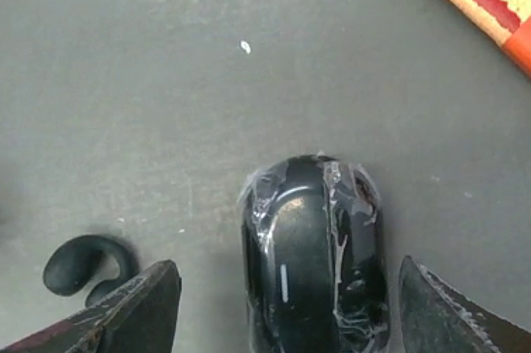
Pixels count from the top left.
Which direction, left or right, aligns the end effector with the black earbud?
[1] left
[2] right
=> 1
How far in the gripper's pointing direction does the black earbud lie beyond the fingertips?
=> 1.0 cm
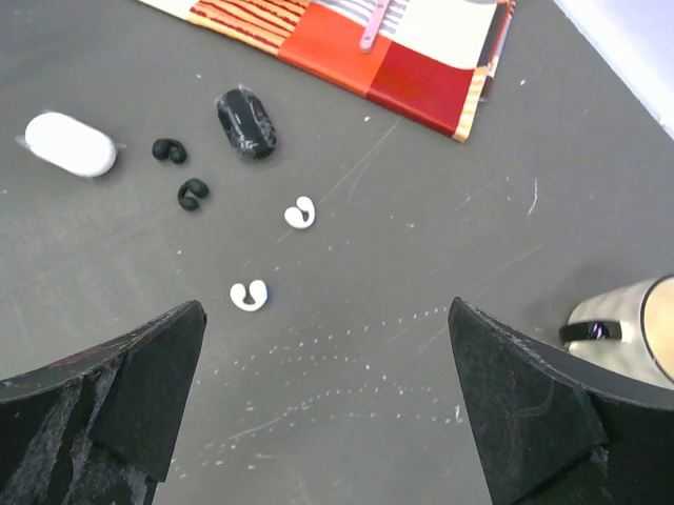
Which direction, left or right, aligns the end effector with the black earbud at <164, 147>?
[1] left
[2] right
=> 1
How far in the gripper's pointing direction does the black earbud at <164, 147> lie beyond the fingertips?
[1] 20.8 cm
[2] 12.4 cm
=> 1
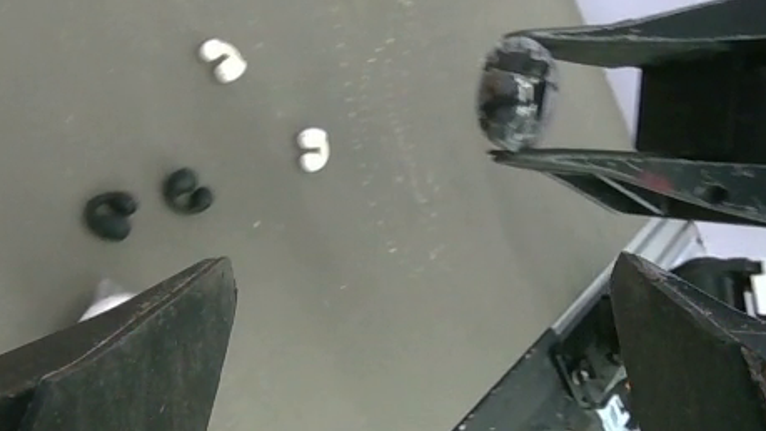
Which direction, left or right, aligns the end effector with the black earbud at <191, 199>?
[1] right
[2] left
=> 2
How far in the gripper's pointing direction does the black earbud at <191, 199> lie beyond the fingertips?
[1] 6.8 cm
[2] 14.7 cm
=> 2
